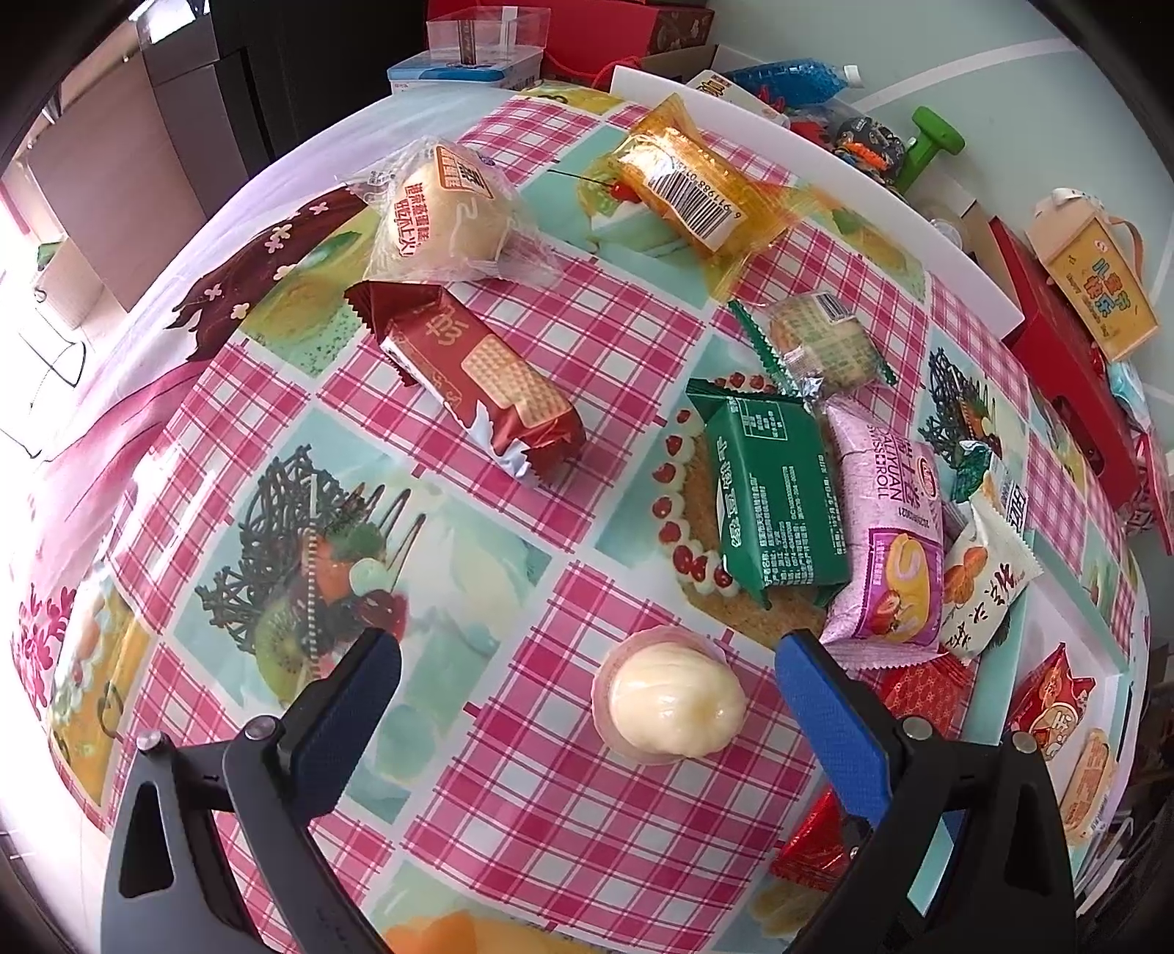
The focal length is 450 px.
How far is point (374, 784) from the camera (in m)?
0.120
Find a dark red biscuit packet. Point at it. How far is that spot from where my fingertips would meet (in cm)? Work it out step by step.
Where the fingertips would meet: pixel (584, 622), depth ≈ 13.1 cm
Dark red biscuit packet: pixel (519, 419), depth ≈ 11.7 cm
Forward = object depth − fingertip depth = 11.7 − 13.1 = -1.4 cm
Right of the fingertips ≈ -1.7 cm
Down from the fingertips ≈ -5.7 cm
Distance = √(forward² + right² + down²) = √((-1.4)² + (-1.7)² + (-5.7)²) = 6.1 cm
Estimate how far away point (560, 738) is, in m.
0.133
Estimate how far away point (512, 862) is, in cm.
11.7
